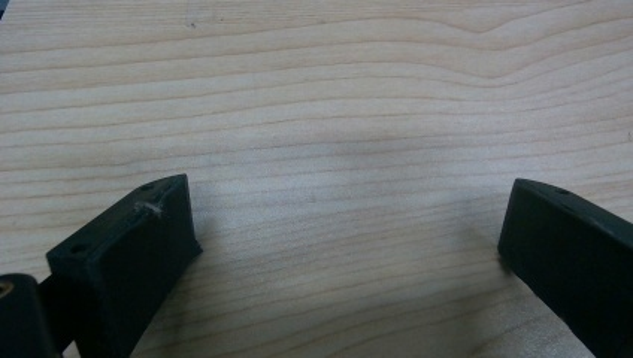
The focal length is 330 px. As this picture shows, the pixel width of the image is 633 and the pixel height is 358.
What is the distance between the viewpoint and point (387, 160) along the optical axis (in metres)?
0.110

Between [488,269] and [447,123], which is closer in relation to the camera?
[488,269]

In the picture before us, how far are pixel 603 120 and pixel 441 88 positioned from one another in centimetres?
5.9

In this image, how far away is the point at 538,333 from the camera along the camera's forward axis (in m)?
0.087

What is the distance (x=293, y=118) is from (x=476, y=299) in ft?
0.268

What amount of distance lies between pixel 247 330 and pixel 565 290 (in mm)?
76

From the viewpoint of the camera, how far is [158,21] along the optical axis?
0.452 ft

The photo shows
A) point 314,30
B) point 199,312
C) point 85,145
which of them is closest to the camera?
point 199,312

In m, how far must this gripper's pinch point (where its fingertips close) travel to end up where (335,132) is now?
0.024

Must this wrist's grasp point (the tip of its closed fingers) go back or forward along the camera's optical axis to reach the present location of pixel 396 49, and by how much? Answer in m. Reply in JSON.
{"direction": "forward", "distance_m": 0.018}

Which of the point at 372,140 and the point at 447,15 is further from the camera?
the point at 447,15

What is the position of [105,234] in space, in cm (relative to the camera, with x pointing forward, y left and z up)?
(5.9, 3.9, -1.0)

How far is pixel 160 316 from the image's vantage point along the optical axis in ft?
0.293

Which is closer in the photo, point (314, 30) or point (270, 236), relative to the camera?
point (270, 236)

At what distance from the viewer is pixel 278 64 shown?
12.8 centimetres

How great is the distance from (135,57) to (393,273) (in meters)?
0.127

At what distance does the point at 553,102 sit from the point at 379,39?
7.0 cm

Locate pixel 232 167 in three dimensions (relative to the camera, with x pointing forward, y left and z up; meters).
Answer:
(0.109, 0.028, 0.004)

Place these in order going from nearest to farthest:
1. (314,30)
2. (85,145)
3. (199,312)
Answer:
1. (199,312)
2. (85,145)
3. (314,30)

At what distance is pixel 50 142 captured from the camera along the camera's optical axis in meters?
0.113

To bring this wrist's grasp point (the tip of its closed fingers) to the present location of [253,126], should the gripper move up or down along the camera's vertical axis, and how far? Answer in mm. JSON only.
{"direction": "up", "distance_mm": 26}

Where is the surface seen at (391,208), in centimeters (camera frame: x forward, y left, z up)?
(10.3, -2.4, -0.9)

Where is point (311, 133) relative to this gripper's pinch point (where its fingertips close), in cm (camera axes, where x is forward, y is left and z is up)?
(0.1, 1.1, 2.4)

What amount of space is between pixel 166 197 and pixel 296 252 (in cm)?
4.1

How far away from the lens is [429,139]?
0.114 m

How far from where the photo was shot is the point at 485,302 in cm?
9.1

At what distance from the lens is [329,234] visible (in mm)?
99
